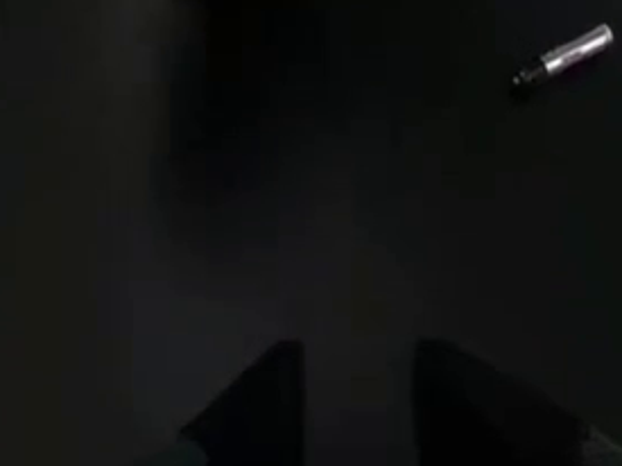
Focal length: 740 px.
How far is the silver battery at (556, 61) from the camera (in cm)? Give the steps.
Actual size ≈ 4.5 cm
Endpoints: (511, 84), (612, 34)
Size in pixels = √((612 − 511)² + (84 − 34)²) = 113 px
Depth = focal length × actual size / size in pixels = 740 × 4.5 / 113 = 29.5 cm
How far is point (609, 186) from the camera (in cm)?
27.6
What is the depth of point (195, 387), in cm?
26.0
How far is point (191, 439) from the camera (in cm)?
7.1
